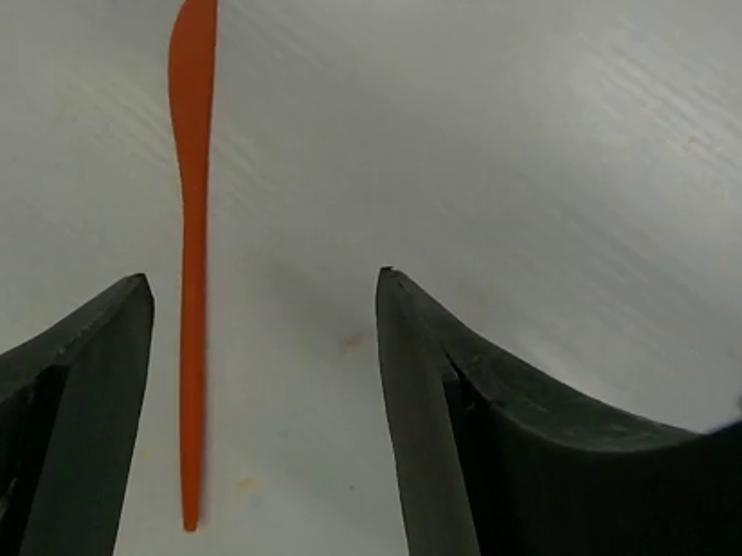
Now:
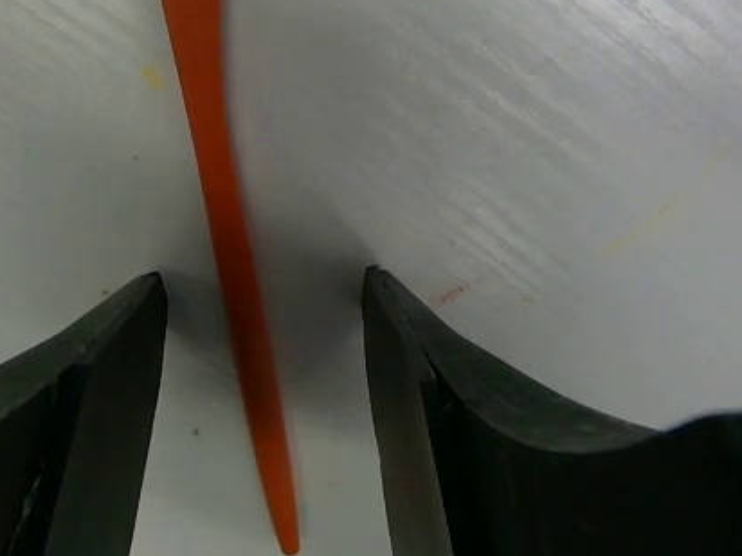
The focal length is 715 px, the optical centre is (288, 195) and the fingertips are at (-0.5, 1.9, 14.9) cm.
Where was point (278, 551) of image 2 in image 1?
[181, 527]
